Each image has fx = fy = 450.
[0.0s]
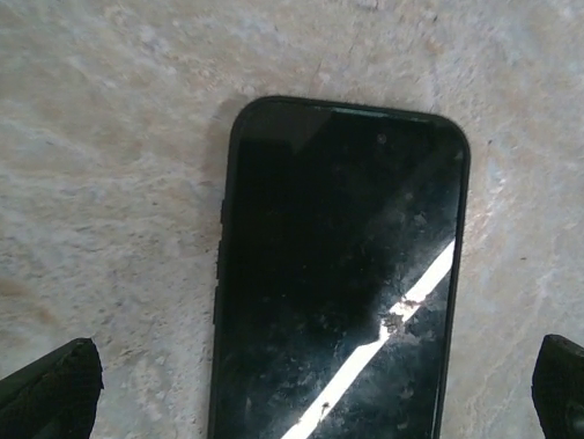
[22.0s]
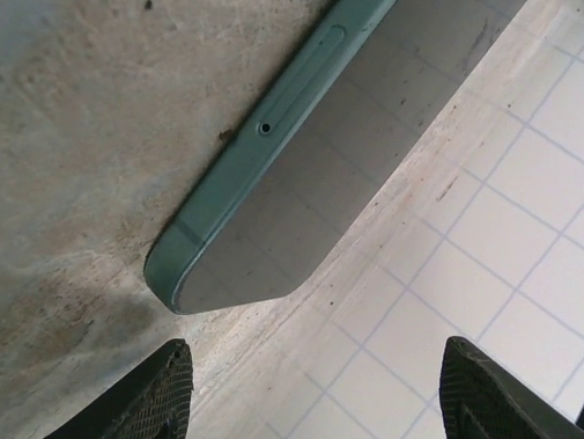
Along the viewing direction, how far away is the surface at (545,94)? roughly 18.2in
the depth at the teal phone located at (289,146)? roughly 2.7in
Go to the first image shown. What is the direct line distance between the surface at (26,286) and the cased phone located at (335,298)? roughly 3.6in
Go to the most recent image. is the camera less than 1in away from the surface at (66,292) nope
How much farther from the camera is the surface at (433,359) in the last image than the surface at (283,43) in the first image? 12.9in
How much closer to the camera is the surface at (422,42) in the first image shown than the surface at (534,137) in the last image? 12.4in
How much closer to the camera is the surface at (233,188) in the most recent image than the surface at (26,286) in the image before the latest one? 2.7in
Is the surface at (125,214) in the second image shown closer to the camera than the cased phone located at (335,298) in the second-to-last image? yep
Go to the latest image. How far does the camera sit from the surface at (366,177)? roughly 4.7in
